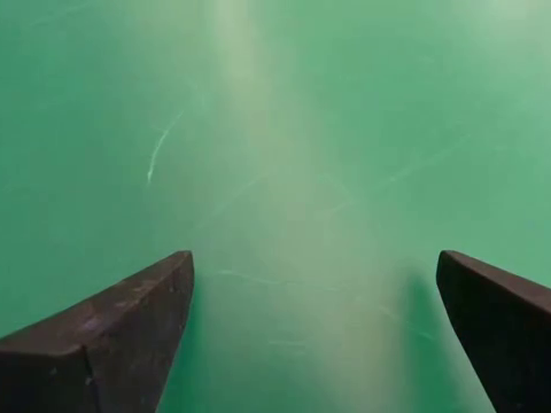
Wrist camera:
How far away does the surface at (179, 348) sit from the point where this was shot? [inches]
The camera is 4.3 inches from the surface at (179, 348).
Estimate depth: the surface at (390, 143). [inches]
Estimated at 5.5 inches.
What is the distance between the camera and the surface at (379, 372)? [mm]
That's 105 millimeters.
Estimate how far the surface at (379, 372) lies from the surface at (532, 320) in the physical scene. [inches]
Best guess: 1.8 inches.
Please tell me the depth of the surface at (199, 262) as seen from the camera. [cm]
12.0 centimeters.
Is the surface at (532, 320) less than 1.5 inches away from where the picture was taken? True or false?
False.
